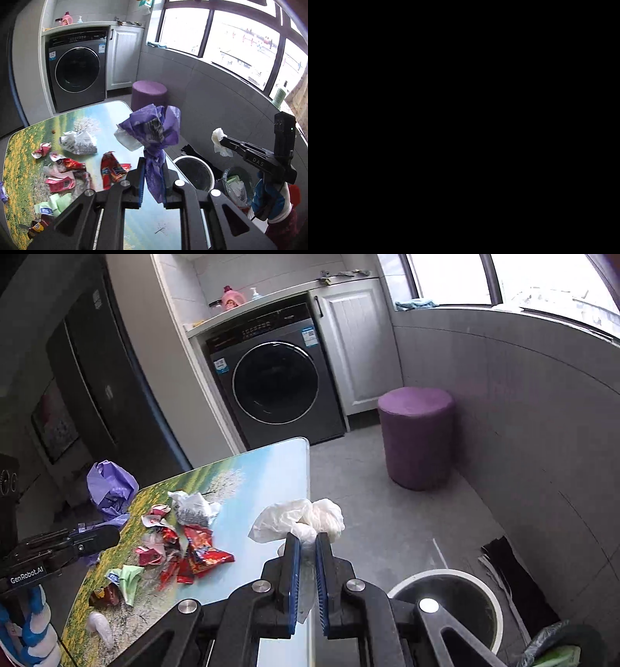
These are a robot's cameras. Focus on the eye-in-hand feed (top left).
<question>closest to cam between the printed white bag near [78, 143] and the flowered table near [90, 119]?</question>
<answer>printed white bag</answer>
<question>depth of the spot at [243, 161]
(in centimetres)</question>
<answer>64.4</answer>
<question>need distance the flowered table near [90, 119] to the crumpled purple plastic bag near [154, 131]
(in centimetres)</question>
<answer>36.4</answer>
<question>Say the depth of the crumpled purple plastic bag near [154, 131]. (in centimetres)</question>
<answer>9.5</answer>
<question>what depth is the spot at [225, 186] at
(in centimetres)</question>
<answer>46.4</answer>
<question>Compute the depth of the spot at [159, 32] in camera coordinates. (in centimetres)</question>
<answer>102.7</answer>
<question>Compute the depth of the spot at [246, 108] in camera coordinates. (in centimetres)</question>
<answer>55.1</answer>
